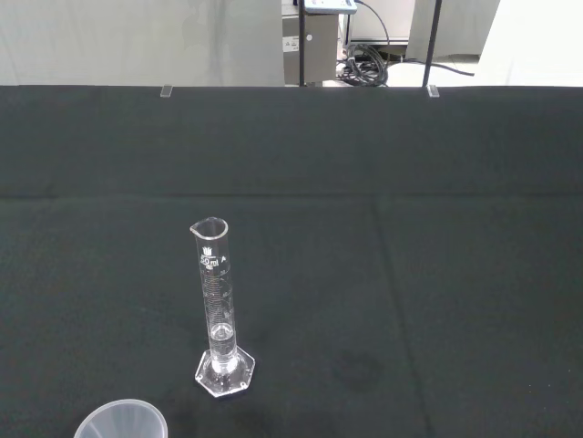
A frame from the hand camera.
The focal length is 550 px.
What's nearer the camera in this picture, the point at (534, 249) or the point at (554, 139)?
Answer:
The point at (534, 249).
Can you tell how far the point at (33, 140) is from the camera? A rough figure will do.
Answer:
90 cm.
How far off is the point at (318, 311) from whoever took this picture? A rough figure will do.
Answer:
64 cm.
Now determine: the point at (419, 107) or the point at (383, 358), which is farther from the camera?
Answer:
The point at (419, 107).
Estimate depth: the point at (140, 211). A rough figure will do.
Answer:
77 cm.
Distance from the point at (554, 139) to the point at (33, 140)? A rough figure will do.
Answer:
85 cm.
